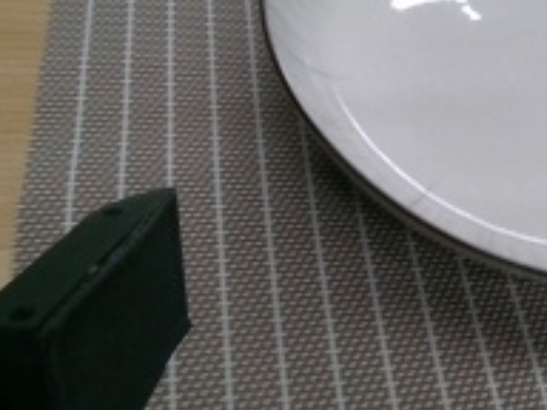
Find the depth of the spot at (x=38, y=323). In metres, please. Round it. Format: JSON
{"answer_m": 0.07}

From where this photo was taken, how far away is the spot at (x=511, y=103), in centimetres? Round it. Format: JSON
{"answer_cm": 19}

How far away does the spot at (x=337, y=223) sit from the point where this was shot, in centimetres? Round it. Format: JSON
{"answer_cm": 17}

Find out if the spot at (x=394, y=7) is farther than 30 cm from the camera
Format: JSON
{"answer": false}

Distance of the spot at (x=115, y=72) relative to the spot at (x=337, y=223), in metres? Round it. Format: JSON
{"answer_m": 0.08}

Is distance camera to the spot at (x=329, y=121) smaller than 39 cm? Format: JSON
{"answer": true}

